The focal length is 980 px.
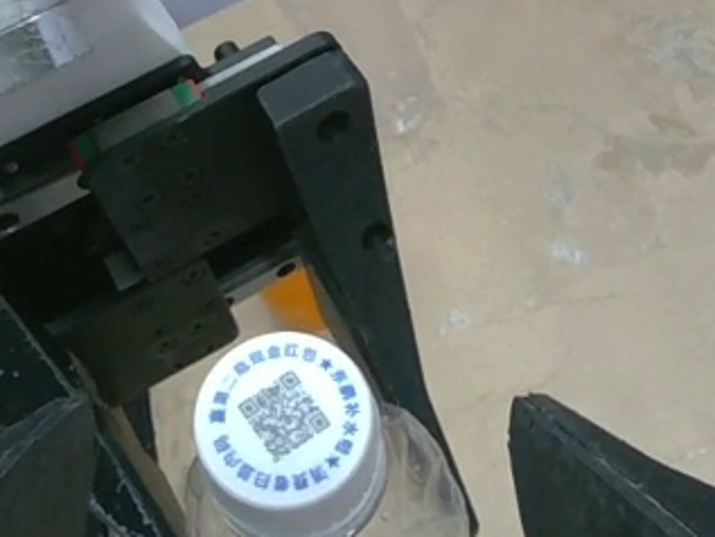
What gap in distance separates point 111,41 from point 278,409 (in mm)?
85

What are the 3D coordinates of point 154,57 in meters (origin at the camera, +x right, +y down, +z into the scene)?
(-0.043, -0.045, 0.204)

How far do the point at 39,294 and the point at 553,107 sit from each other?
0.41m

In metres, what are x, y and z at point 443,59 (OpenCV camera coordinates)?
(0.056, -0.137, 0.635)

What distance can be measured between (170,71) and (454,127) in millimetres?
408

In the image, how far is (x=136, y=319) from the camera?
0.25m

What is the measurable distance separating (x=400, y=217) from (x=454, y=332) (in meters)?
0.09

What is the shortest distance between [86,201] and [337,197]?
57 mm

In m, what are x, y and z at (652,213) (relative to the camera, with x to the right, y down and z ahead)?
(0.156, -0.030, 0.524)

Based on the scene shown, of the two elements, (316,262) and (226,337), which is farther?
(226,337)

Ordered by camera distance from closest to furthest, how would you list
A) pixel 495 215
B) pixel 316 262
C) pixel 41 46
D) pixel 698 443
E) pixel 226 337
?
pixel 41 46 → pixel 316 262 → pixel 226 337 → pixel 698 443 → pixel 495 215

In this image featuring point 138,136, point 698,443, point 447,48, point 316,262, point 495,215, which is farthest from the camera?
point 447,48

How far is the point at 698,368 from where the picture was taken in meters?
0.47

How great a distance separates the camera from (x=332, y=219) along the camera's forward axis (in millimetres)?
219

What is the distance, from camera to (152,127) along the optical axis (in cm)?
20.1

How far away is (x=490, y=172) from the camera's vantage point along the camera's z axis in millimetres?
574

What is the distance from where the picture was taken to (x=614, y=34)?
0.60 m

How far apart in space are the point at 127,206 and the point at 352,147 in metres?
0.05

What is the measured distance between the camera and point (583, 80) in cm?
58.6

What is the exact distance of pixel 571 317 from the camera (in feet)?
1.67

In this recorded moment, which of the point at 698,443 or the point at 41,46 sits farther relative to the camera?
the point at 698,443

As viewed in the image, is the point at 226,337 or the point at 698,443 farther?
the point at 698,443

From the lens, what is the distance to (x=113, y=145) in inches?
7.86
